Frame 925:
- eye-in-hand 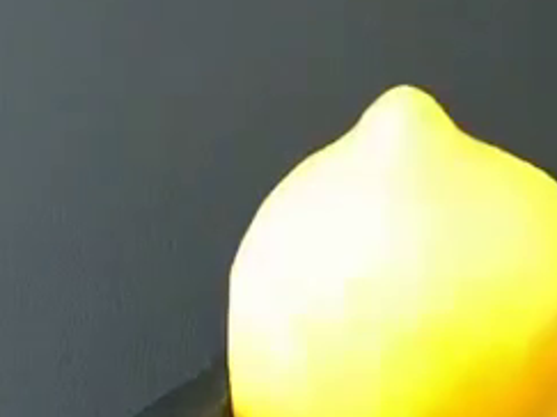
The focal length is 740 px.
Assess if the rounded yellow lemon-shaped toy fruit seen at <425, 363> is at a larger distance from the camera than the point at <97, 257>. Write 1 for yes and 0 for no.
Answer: 0
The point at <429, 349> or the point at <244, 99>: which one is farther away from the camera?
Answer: It would be the point at <244, 99>.
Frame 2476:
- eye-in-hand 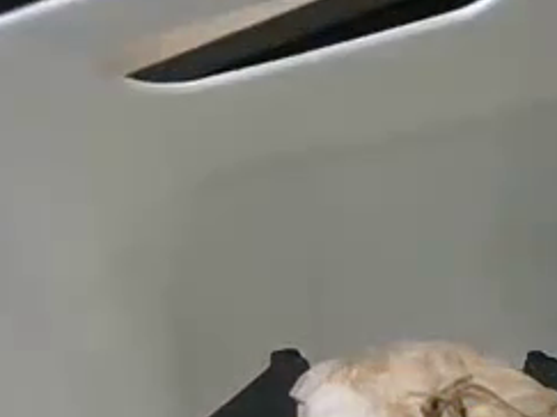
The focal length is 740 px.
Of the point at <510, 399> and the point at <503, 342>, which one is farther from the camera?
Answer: The point at <503, 342> is more distant.
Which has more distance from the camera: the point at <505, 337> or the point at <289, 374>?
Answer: Farther: the point at <505, 337>
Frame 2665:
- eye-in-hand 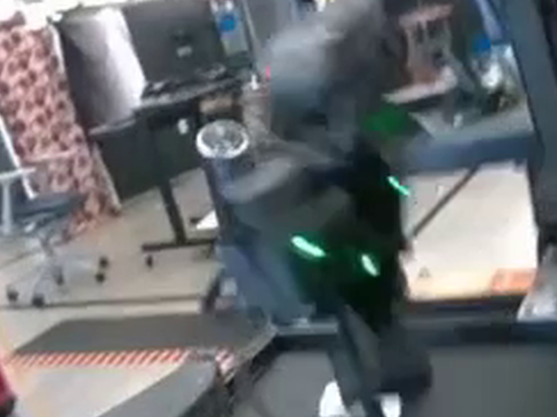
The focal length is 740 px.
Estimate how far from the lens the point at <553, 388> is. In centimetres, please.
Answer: Estimated at 59.9 centimeters.
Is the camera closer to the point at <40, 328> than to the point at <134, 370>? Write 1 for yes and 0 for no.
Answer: 0
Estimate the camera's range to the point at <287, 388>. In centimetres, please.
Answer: Around 74.1 centimeters.
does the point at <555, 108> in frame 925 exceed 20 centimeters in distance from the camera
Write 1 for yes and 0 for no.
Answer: 0
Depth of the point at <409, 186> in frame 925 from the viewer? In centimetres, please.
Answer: About 7.7 centimeters from the camera.
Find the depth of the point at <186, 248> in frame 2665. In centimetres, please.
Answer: I'd estimate 467.8 centimeters.
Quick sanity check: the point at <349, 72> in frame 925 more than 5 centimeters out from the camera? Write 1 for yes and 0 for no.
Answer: 1
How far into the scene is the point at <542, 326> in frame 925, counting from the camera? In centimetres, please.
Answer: Roughly 7.1 centimeters.
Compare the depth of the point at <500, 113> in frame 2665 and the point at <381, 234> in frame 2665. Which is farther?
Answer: That would be the point at <500, 113> in frame 2665.
